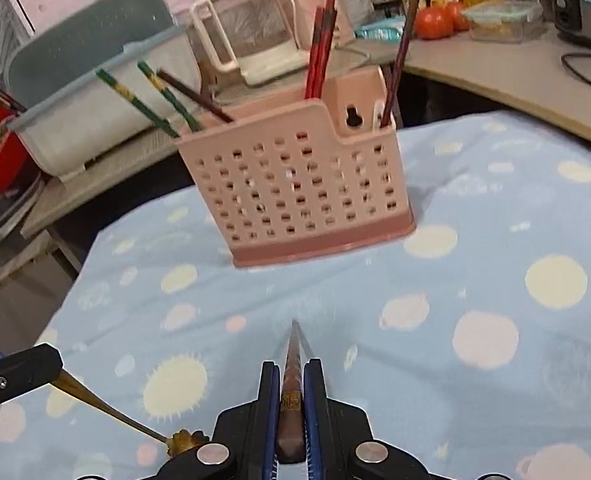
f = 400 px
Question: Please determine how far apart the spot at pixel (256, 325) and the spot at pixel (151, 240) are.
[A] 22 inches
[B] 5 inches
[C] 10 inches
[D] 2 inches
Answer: [C]

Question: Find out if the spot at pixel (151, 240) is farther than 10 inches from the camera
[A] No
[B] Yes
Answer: [B]

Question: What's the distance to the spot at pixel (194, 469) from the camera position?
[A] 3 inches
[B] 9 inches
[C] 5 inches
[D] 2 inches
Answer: [A]

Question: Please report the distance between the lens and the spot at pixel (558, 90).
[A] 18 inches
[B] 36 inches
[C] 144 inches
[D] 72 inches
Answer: [A]

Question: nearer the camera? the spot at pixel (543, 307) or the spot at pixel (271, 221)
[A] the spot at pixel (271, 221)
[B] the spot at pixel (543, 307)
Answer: [B]

